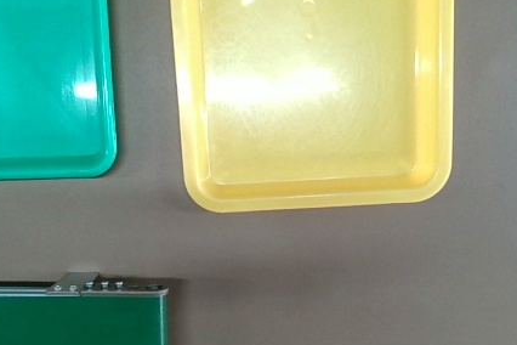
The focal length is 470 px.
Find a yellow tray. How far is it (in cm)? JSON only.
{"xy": [314, 20], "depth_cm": 46.4}
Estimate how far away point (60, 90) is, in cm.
47.8
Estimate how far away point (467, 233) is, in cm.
49.8
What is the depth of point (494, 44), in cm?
46.5
